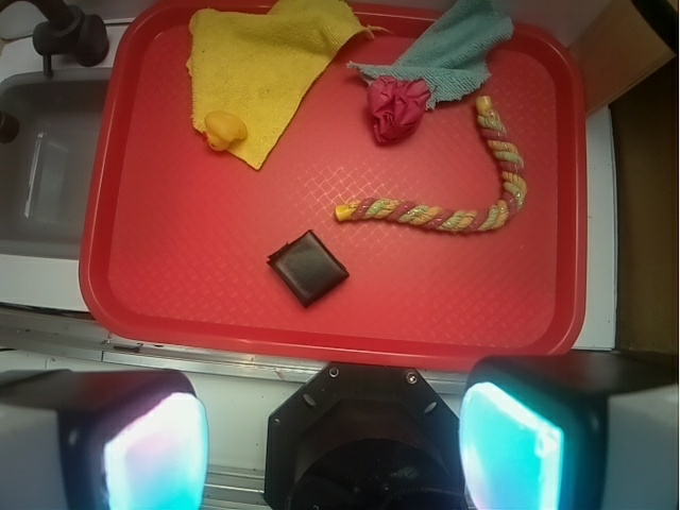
does the spot at 496,315 exceed 22 inches in distance from the camera
=> nope
How far would I have to move to get from the spot at 496,315 to the spot at 230,237 in a straight line? Measure in inches. No need to be exact.
=> They're about 9 inches apart.
I want to know how far the spot at 230,237 is from the camera. Measure in inches. No need to be exact.
=> Close to 11 inches.
